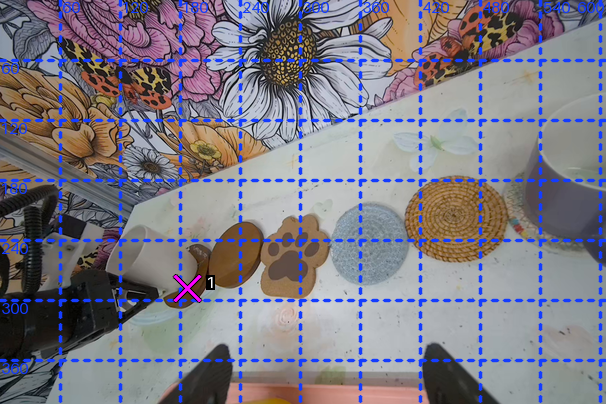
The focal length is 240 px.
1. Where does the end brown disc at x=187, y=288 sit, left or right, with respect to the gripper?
left
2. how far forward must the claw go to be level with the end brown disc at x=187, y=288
0.261 m
